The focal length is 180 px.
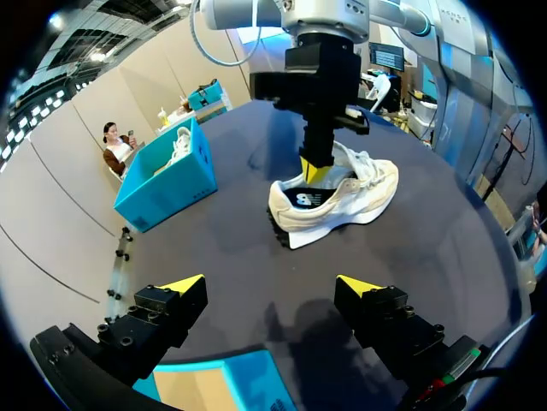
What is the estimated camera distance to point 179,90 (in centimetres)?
175.8

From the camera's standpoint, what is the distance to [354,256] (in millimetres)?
289

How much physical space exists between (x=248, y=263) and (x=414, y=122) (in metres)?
2.35

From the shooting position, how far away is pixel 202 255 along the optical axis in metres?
0.37

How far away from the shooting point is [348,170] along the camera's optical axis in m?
0.32

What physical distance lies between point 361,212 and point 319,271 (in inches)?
5.04

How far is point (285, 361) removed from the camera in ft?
0.69

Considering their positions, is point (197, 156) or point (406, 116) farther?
point (406, 116)

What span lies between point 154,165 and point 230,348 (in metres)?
0.78

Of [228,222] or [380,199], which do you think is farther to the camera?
[228,222]

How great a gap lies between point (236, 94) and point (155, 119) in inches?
47.61

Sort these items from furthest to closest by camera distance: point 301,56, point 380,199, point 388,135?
point 388,135 > point 380,199 > point 301,56

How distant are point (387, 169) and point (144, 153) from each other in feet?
2.83

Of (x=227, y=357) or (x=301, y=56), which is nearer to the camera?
(x=301, y=56)

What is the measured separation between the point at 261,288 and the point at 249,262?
0.06 m

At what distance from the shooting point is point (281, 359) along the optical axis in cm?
21.4

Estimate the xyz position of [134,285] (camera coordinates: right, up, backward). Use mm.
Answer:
(-381, -210, -362)

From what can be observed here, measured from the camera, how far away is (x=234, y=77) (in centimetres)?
180.4

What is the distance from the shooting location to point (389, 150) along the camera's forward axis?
1.373ft

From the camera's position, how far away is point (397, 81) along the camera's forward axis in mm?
1514

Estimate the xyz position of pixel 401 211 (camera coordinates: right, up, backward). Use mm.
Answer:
(271, -2, -309)

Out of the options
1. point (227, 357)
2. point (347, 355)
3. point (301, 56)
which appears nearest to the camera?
point (301, 56)

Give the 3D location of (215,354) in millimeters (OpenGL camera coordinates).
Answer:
(-100, -258, -234)
